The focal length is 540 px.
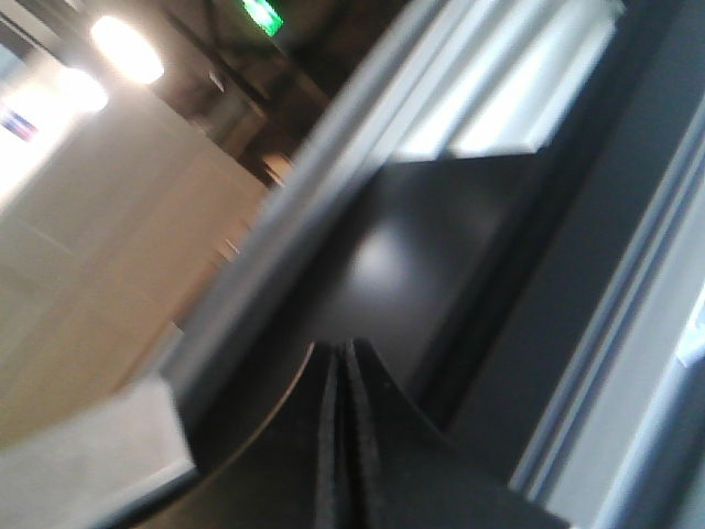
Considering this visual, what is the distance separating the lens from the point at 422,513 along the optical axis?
59 mm

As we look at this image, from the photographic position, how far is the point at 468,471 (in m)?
0.070

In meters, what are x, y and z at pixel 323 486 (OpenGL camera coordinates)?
(-0.002, -0.029, -0.066)

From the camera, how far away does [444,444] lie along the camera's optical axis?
0.253ft

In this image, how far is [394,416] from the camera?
3.33 inches

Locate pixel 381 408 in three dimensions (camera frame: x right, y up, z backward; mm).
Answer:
(7, -26, -87)

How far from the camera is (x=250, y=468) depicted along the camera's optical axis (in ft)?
0.233

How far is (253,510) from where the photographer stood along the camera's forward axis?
2.38 inches

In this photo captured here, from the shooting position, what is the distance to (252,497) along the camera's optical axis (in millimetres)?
64

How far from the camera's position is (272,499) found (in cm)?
6.3

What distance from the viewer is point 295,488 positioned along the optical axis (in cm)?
6.5

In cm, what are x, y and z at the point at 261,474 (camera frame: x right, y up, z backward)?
(-0.9, -2.9, -6.9)
